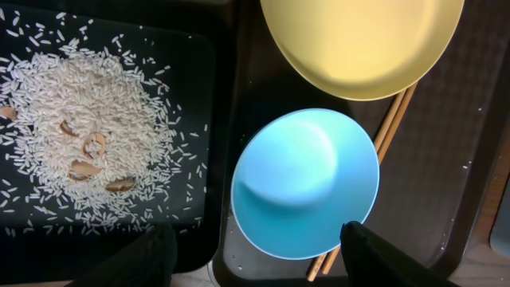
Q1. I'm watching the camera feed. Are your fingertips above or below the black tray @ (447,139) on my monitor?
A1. Below

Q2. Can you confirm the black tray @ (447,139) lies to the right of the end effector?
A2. Yes

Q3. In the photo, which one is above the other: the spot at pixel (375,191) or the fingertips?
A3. The spot at pixel (375,191)

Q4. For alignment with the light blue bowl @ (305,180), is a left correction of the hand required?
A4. No

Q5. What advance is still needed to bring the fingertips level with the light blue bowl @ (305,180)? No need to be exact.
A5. 133 mm

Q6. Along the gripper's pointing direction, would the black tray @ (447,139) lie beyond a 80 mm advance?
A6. Yes

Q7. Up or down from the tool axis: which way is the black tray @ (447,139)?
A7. Down

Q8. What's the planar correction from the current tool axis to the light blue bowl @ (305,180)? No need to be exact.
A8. Right: 46 mm; down: 66 mm

